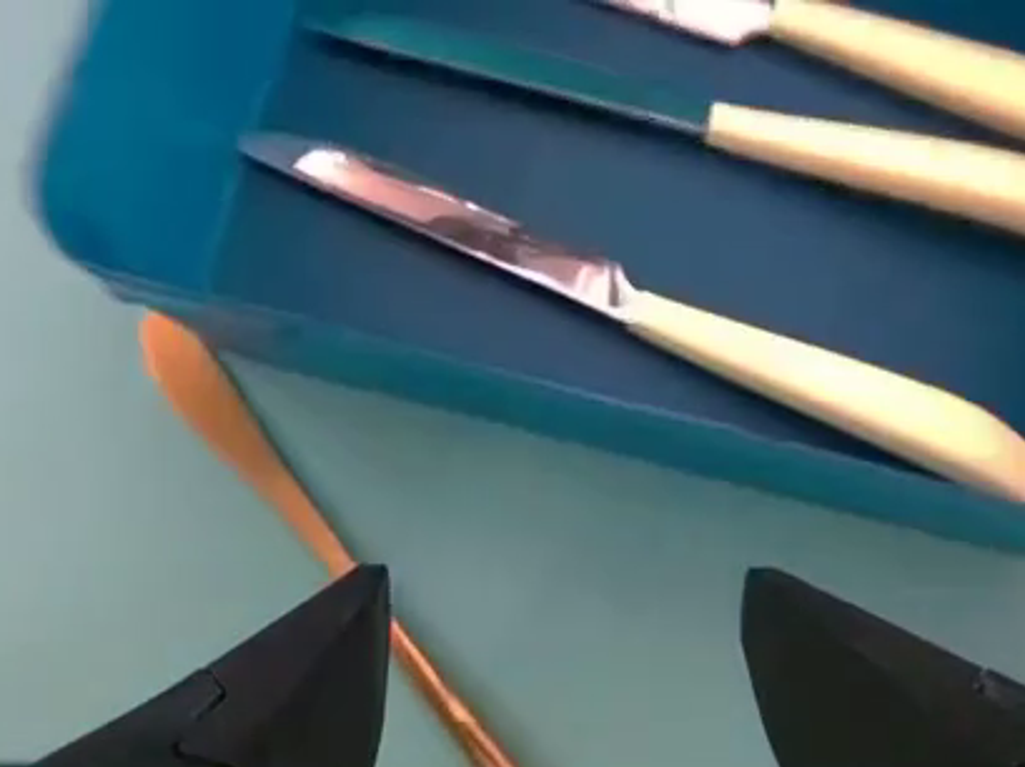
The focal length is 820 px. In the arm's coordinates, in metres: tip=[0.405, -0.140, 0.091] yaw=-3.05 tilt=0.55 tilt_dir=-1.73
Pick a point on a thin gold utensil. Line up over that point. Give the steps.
Thin gold utensil: at (289, 497)
Spot straight below the gripper: (485, 606)
Error right in the image ≈ -0.047 m
Error up in the image ≈ 0.025 m
Image right, in the arm's axes = (cos(yaw), sin(yaw)) = (cos(-3.05), sin(-3.05)) = (-0.996, -0.091)
Image up, in the arm's axes = (-sin(yaw), cos(yaw)) = (0.091, -0.996)
Move = error right × image right + error up × image up = -0.047 × (-0.996, -0.091) + 0.025 × (0.091, -0.996) = (0.049, -0.021) m
Goal = tip + move = (0.405, -0.140) + (0.049, -0.021) = (0.454, -0.161) m
Length of the move = √(0.049² + (-0.021)²) = 0.053 m
Lined up to begin with (within 0.02 m)? 0.053 ≥ 0.02, so no
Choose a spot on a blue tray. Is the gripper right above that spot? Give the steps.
Blue tray: at (562, 399)
Spot straight below the gripper: (485, 606)
Error right in the image ≈ 0.006 m
Error up in the image ≈ 0.036 m
Image right, in the arm's axes = (cos(yaw), sin(yaw)) = (cos(-3.05), sin(-3.05)) = (-0.996, -0.091)
Image up, in the arm's axes = (-sin(yaw), cos(yaw)) = (0.091, -0.996)
Move = error right × image right + error up × image up = 0.006 × (-0.996, -0.091) + 0.036 × (0.091, -0.996) = (-0.003, -0.036) m
Goal = tip + move = (0.405, -0.140) + (-0.003, -0.036) = (0.402, -0.176) m
Length of the move = √((-0.003)² + (-0.036)²) = 0.036 m
Lined up (within 0.02 m)? 0.036 ≥ 0.02, so no
